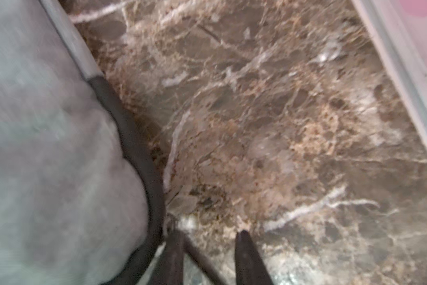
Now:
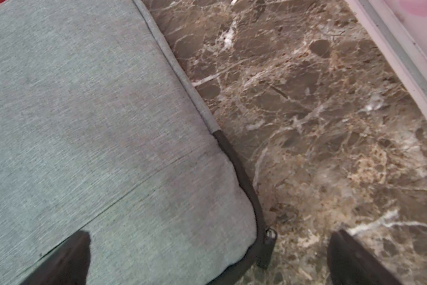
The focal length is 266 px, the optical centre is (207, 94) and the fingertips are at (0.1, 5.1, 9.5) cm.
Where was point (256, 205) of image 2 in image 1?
[153, 187]
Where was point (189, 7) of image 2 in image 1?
out of view
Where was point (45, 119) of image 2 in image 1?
out of view
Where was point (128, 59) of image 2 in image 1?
out of view
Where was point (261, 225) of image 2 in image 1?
[157, 215]
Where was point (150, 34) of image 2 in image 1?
out of view
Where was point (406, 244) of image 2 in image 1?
[351, 226]
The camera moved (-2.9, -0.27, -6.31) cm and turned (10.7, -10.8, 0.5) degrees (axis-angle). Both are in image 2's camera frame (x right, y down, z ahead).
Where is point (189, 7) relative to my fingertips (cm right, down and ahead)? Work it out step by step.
In image 1: out of view, so can't triangulate
Depth by eye ~ 26.4 cm
Right of the camera ~ -1.8 cm
Down from the camera ~ -8.0 cm
Offset = (right, down, depth) - fingertips = (-1.8, -8.0, 26.4) - (0.1, 5.1, 9.5) = (-1.9, -13.1, 16.9) cm
If I closed now, would that point be between the fingertips? no
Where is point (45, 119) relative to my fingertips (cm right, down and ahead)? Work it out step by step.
In image 1: out of view, so can't triangulate
Depth by eye ~ 21.3 cm
Right of the camera = (x - centre x) * depth / focal length = (45 - 207) * 21.3 / 266 = -13.0 cm
Down from the camera = (y - centre y) * depth / focal length = (119 - 94) * 21.3 / 266 = 2.0 cm
Offset = (right, down, depth) - fingertips = (-13.0, 2.0, 21.3) - (0.1, 5.1, 9.5) = (-13.1, -3.1, 11.8) cm
If I closed now, would that point be between the fingertips? no
